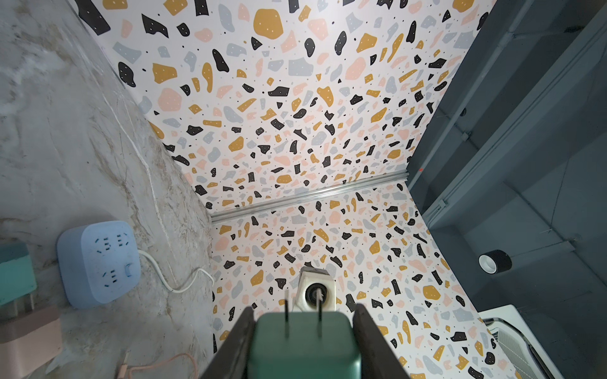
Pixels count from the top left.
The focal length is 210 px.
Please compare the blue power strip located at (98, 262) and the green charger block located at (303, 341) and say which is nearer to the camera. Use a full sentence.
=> Between the blue power strip located at (98, 262) and the green charger block located at (303, 341), the one more in the foreground is the green charger block.
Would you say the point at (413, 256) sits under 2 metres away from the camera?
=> Yes.
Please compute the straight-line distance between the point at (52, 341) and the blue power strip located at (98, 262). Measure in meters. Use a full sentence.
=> The straight-line distance between the point at (52, 341) and the blue power strip located at (98, 262) is 0.082 metres.
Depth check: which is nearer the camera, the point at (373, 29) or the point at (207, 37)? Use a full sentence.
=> From the camera's viewpoint, the closer of the point at (373, 29) and the point at (207, 37) is the point at (207, 37).
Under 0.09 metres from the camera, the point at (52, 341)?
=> No.
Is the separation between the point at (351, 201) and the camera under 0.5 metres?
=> No.
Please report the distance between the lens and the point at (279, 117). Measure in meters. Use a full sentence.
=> In camera coordinates, the point at (279, 117) has a depth of 0.658 metres.
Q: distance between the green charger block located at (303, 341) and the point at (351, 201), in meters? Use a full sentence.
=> The green charger block located at (303, 341) and the point at (351, 201) sit about 0.977 metres from each other.
